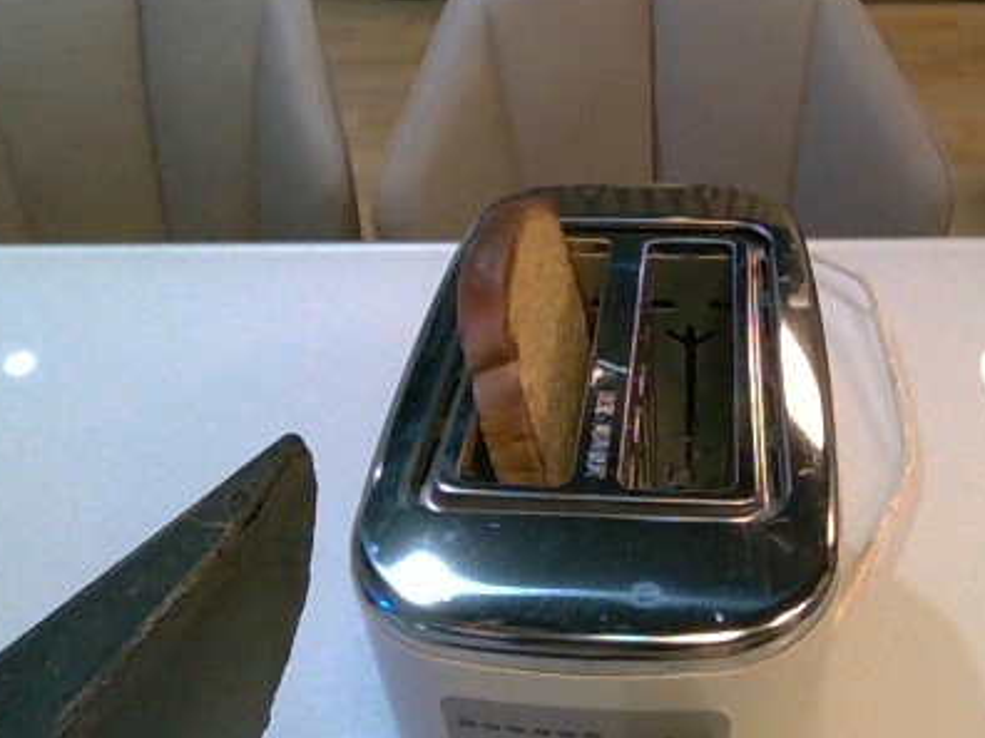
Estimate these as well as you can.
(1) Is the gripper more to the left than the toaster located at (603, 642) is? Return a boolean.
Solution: False
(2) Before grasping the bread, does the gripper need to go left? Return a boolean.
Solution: True
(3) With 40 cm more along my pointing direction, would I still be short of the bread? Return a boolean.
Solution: False
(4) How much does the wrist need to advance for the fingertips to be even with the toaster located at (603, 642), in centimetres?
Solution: About 10.4 cm
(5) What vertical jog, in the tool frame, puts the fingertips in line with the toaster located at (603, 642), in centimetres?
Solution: 15.6 cm down
